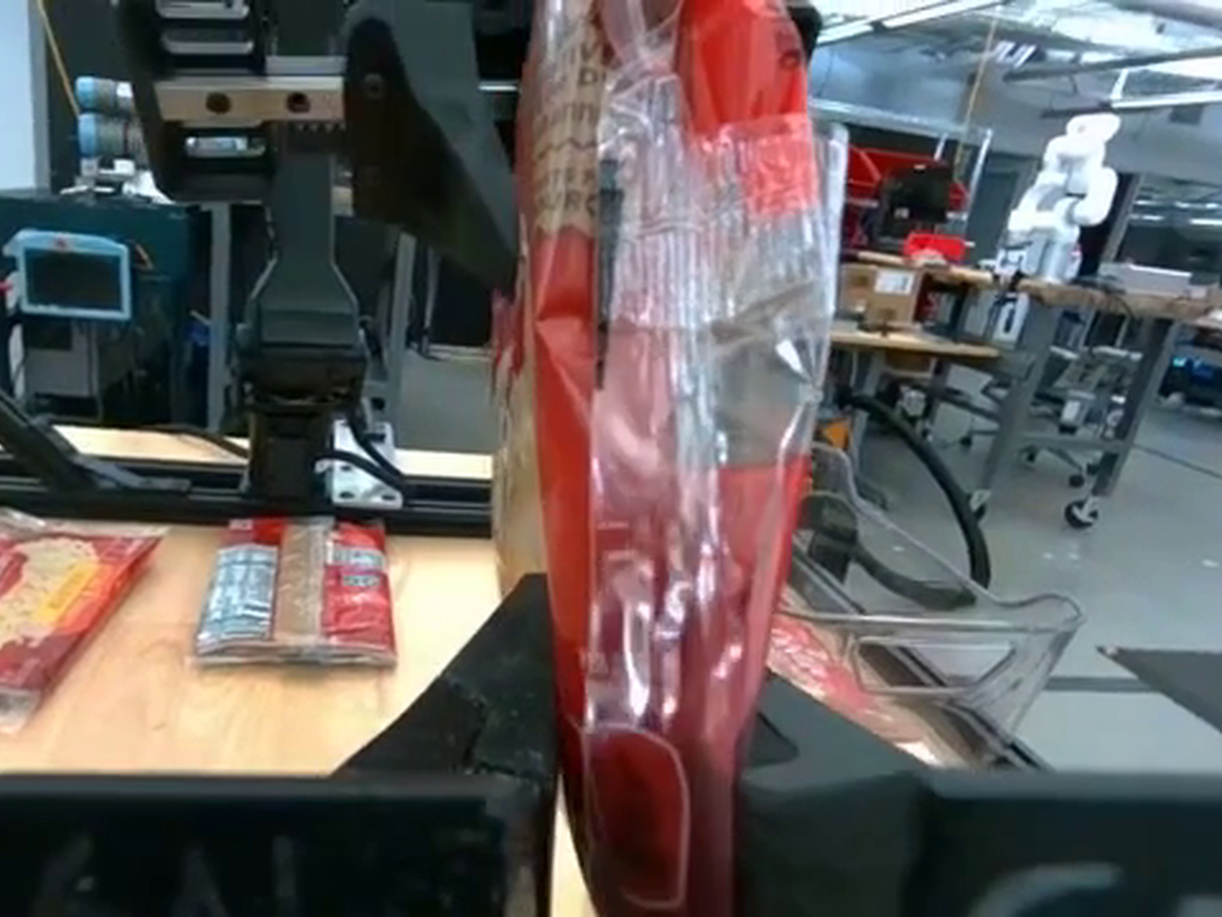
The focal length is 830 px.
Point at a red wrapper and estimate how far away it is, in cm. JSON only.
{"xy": [296, 610], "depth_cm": 44.7}
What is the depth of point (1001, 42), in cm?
442.3
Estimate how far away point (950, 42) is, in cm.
441.5
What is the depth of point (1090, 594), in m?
2.721
